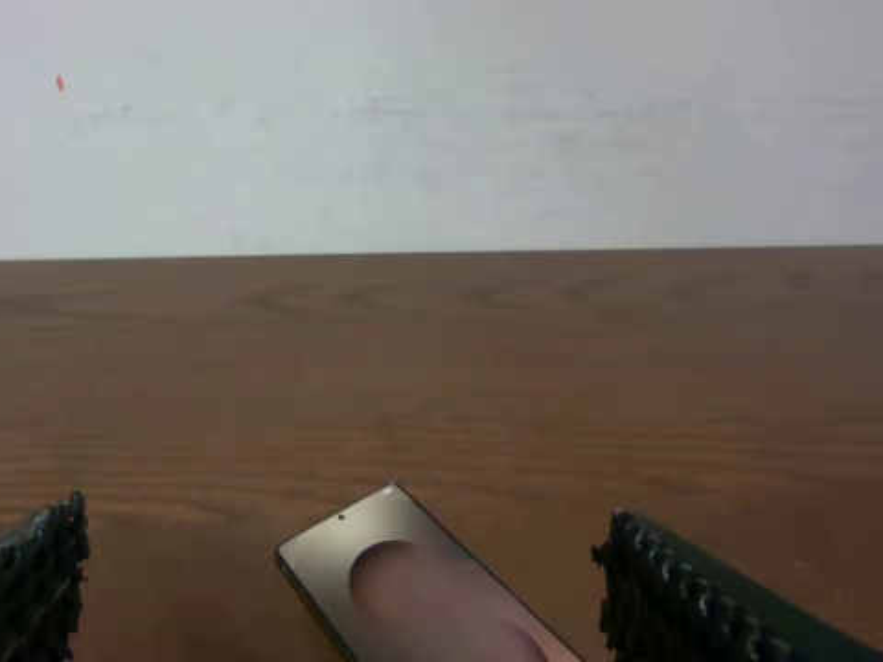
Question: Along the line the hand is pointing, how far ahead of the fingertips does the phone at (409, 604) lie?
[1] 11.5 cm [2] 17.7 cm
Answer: 1

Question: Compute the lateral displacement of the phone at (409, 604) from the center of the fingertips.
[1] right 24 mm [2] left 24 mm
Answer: 1

